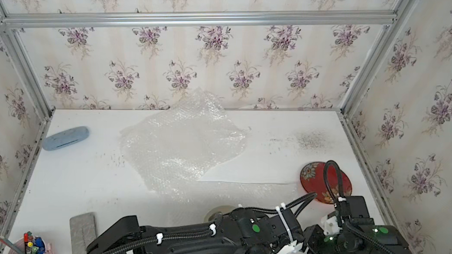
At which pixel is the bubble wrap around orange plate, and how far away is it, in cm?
(196, 130), 114.5 cm
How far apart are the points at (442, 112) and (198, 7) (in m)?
0.735
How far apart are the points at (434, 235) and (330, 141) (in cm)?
40.6
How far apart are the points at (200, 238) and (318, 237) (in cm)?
36.9
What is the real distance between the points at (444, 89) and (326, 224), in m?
0.480
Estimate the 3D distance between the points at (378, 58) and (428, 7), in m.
0.214
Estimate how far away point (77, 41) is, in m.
1.040
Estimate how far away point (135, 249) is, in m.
0.487
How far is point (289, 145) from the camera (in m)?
1.125
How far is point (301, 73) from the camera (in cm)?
116.0
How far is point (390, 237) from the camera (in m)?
0.573
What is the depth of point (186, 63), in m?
1.117
